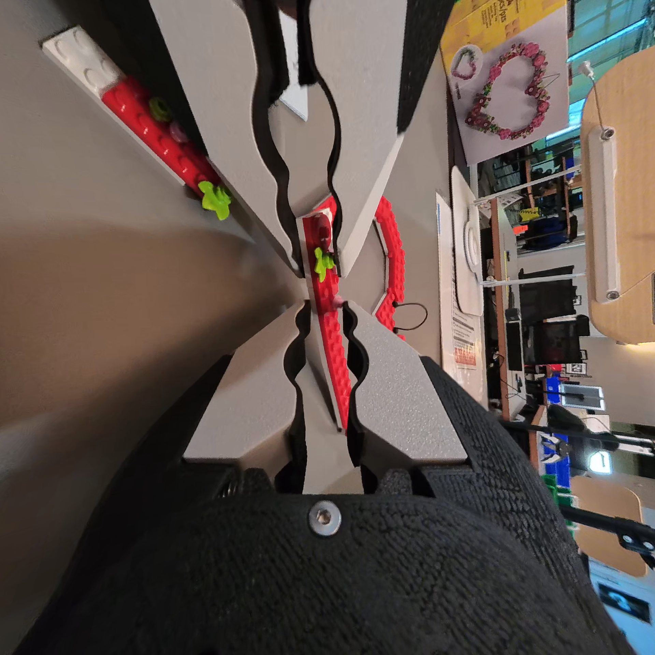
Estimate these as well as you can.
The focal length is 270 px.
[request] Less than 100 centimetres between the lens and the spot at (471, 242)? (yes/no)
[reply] Yes
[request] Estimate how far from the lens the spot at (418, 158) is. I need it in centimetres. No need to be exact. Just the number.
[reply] 32
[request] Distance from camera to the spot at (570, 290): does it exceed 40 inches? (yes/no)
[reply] Yes
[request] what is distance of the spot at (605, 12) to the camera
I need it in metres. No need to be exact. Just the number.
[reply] 4.50
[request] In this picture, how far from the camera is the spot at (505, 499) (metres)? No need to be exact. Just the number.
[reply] 0.06
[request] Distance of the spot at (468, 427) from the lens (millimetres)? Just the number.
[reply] 71
